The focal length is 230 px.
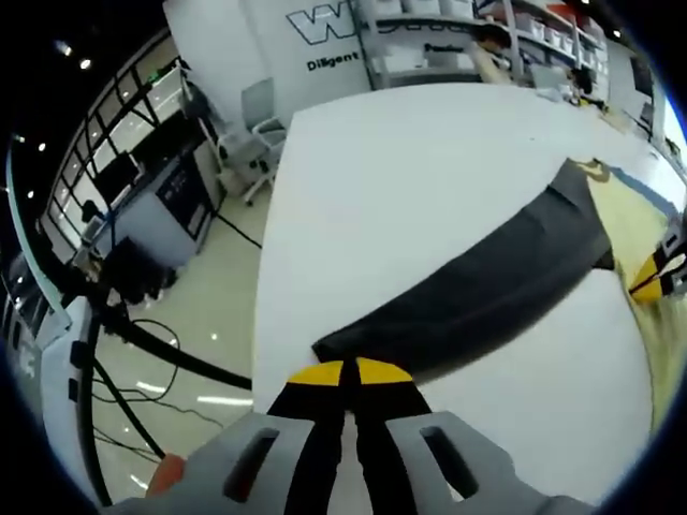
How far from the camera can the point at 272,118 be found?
4.761 feet

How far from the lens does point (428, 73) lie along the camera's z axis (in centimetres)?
138.7

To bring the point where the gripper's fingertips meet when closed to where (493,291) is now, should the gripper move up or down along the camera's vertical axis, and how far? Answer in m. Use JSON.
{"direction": "up", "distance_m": 0.025}

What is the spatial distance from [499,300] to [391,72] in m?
1.972

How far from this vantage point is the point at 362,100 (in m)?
0.603

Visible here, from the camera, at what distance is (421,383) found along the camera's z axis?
4.98 inches

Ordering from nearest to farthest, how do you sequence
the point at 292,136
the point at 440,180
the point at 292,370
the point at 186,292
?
the point at 292,370
the point at 440,180
the point at 292,136
the point at 186,292

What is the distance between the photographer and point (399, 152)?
1.038 feet

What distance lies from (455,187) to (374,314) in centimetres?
18.2

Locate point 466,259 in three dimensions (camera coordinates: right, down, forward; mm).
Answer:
(96, 2, 169)

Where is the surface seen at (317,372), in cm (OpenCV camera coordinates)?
(-1.4, 5.3, 9.4)

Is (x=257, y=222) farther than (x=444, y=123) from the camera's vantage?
Yes

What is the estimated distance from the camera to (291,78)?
169.8cm

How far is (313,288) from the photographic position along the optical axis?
20.0 cm

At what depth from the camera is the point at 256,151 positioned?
1502mm

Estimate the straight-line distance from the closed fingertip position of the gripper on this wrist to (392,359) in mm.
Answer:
31

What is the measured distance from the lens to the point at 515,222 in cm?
17.9

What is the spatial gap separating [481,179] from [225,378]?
22.66 inches

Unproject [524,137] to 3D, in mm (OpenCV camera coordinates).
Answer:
(332, -226, 291)

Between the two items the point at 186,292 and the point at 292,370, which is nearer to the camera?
the point at 292,370

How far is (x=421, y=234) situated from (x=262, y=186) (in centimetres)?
204.8

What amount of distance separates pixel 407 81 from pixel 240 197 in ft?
6.622

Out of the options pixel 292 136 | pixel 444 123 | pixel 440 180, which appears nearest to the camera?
pixel 440 180

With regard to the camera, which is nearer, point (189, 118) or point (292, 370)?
point (292, 370)

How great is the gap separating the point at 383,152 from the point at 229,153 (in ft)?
6.882

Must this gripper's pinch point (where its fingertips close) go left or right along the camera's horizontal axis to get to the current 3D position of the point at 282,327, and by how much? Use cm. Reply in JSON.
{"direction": "left", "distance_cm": 5.3}

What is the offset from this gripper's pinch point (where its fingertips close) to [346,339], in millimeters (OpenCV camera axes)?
(1, 3, 17)
